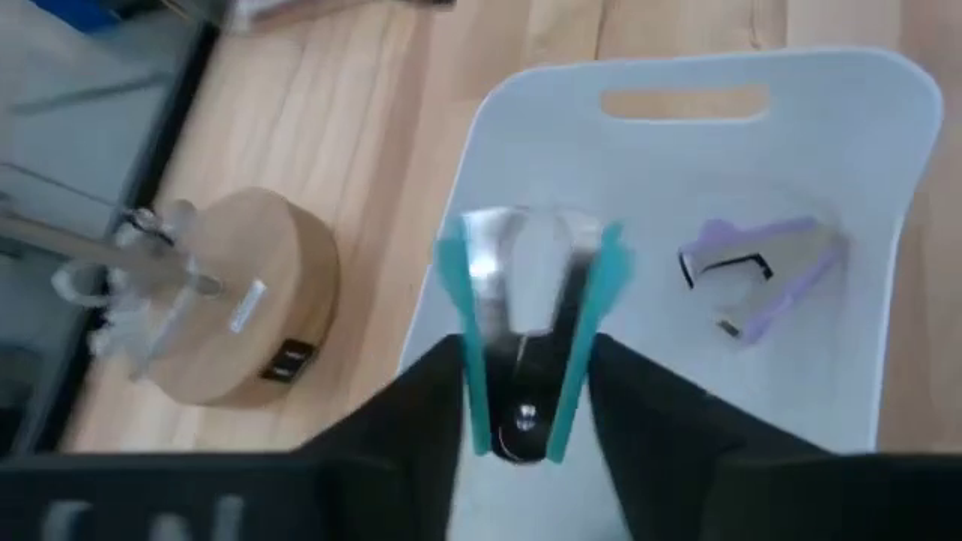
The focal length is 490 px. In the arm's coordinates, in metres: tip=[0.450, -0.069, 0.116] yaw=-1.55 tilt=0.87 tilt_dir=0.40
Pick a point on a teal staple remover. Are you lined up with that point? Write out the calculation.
Teal staple remover: at (577, 361)
Where the gripper would land, going straight down: (530, 359)
Error right in the picture ≈ 0.013 m
Error up in the picture ≈ -0.005 m
Picture right, in the arm's axes = (cos(yaw), sin(yaw)) = (cos(-1.55), sin(-1.55)) = (0.021, -1.000)
Picture up, in the arm's axes = (-sin(yaw), cos(yaw)) = (1.000, 0.021)
Move = error right × picture right + error up × picture up = 0.013 × (0.021, -1.000) + (-0.005) × (1.000, 0.021) = (-0.005, -0.013) m
Goal = tip + move = (0.450, -0.069) + (-0.005, -0.013) = (0.445, -0.082) m
Distance to move = √((-0.005)² + (-0.013)²) = 0.014 m
Lined up (within 0.02 m)? 0.014 < 0.02, so yes
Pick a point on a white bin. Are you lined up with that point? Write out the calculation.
White bin: at (902, 179)
Where the gripper would land, going straight down: (530, 359)
Error right in the picture ≈ 0.098 m
Error up in the picture ≈ 0.055 m
Picture right, in the arm's axes = (cos(yaw), sin(yaw)) = (cos(-1.55), sin(-1.55)) = (0.021, -1.000)
Picture up, in the arm's axes = (-sin(yaw), cos(yaw)) = (1.000, 0.021)
Move = error right × picture right + error up × picture up = 0.098 × (0.021, -1.000) + 0.055 × (1.000, 0.021) = (0.057, -0.097) m
Goal = tip + move = (0.450, -0.069) + (0.057, -0.097) = (0.507, -0.166) m
Distance to move = √(0.057² + (-0.097)²) = 0.113 m
Lined up (within 0.02 m)? 0.113 ≥ 0.02, so no
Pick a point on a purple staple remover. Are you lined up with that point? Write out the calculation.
Purple staple remover: at (759, 271)
Where the gripper would land, going straight down: (530, 359)
Error right in the picture ≈ 0.063 m
Error up in the picture ≈ 0.054 m
Picture right, in the arm's axes = (cos(yaw), sin(yaw)) = (cos(-1.55), sin(-1.55)) = (0.021, -1.000)
Picture up, in the arm's axes = (-sin(yaw), cos(yaw)) = (1.000, 0.021)
Move = error right × picture right + error up × picture up = 0.063 × (0.021, -1.000) + 0.054 × (1.000, 0.021) = (0.055, -0.062) m
Goal = tip + move = (0.450, -0.069) + (0.055, -0.062) = (0.505, -0.131) m
Distance to move = √(0.055² + (-0.062)²) = 0.083 m
Lined up (within 0.02 m)? 0.083 ≥ 0.02, so no
